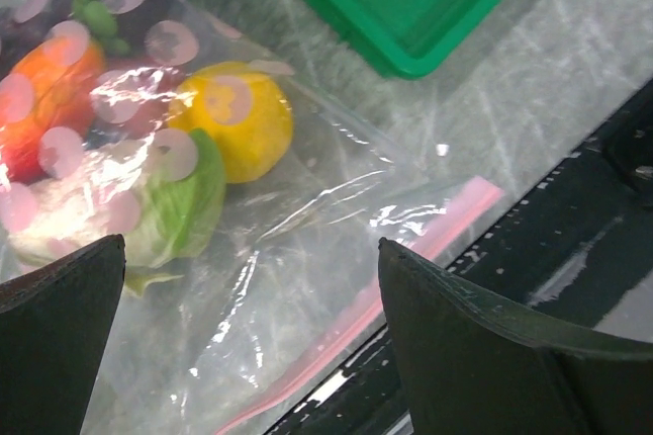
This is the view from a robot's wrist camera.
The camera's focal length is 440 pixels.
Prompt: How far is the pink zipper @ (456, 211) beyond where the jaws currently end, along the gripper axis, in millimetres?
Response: 45 millimetres

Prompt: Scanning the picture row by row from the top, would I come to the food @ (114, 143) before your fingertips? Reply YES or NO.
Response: YES

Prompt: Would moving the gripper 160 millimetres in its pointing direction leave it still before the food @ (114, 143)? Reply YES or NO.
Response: NO

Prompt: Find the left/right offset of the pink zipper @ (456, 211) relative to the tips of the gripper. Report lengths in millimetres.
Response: 96 millimetres to the right

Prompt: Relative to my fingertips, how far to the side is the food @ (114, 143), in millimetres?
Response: 72 millimetres to the left

